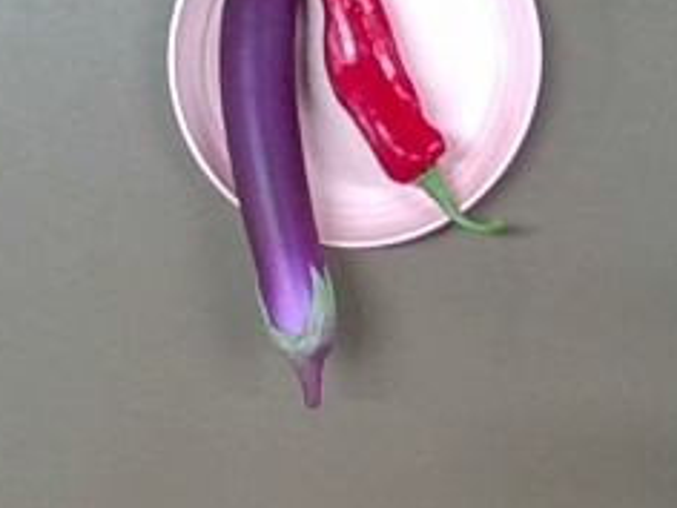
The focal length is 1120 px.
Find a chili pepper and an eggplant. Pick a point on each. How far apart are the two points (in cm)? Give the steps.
Chili pepper: pixel (365, 61), depth ≈ 57.8 cm
Eggplant: pixel (262, 1), depth ≈ 56.9 cm
Gap in the image plane ≈ 6.0 cm
Depth gap = 57.8 - 56.9 = 0.9 cm
Total distance = √(gap in the image plane² + depth gap²) = √(6.0² + 0.9²) = 6.1 cm
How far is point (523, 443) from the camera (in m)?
0.64
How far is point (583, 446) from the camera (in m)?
0.64
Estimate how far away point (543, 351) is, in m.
0.63
